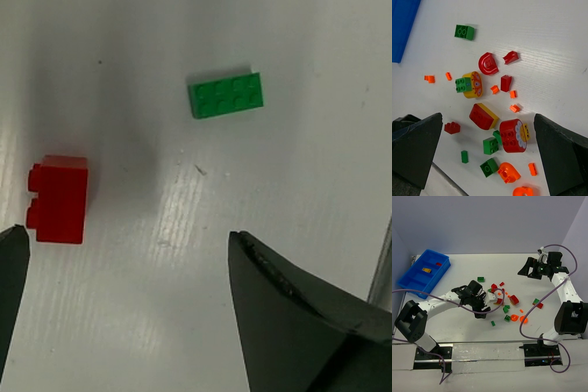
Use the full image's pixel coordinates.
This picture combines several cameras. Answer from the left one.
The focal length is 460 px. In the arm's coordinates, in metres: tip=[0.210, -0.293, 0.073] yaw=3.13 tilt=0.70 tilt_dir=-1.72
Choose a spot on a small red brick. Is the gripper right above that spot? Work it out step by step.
Small red brick: at (58, 200)
Going straight down, the gripper lands at: (116, 193)
Gap right in the picture ≈ -0.025 m
Gap up in the picture ≈ 0.004 m
Picture right, in the arm's axes = (cos(yaw), sin(yaw)) = (cos(3.13), sin(3.13)) = (-1.000, 0.012)
Picture up, in the arm's axes = (-sin(yaw), cos(yaw)) = (-0.012, -1.000)
Move = gap right × picture right + gap up × picture up = -0.025 × (-1.000, 0.012) + 0.004 × (-0.012, -1.000) = (0.025, -0.004) m
Goal = tip + move = (0.210, -0.293) + (0.025, -0.004) = (0.235, -0.297) m
Length of the move = √(0.025² + (-0.004)²) = 0.025 m
Lined up (within 0.02 m)? 0.025 ≥ 0.02, so no
